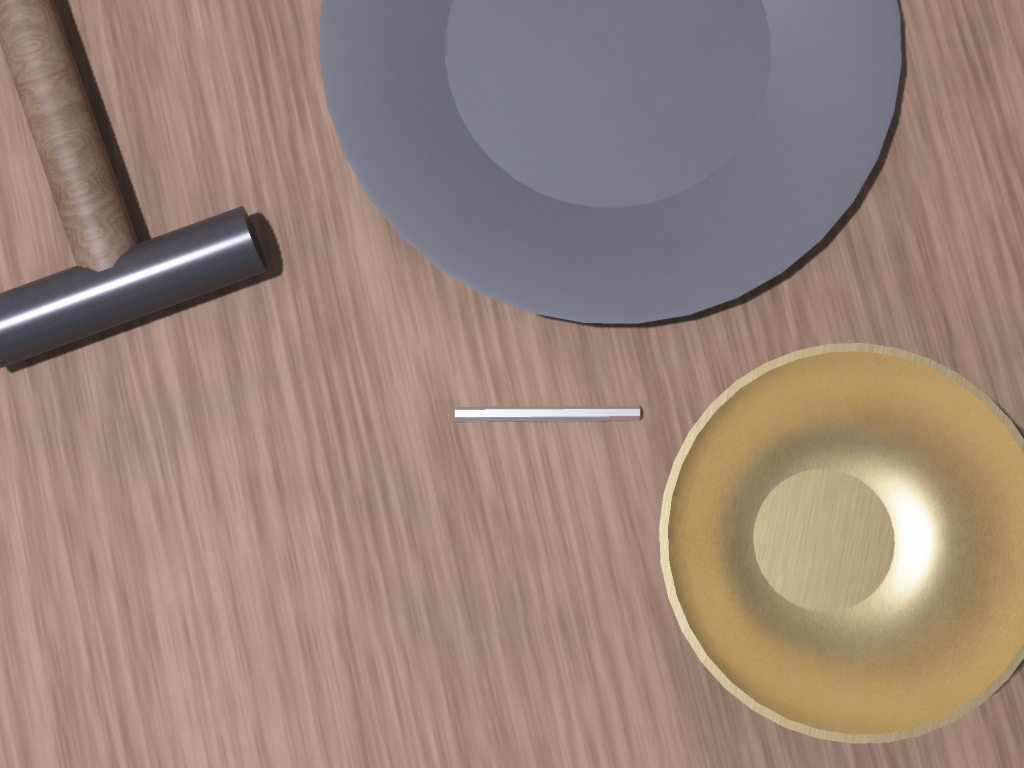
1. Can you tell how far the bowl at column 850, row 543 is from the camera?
50.4 cm
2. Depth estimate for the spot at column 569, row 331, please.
51.7 cm
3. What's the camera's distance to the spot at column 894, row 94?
51.2 cm
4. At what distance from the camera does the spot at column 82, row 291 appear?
49.0 cm
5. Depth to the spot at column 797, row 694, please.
47.4 cm
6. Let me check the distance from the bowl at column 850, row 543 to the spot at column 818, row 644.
4.1 cm
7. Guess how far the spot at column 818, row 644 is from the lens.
49.6 cm
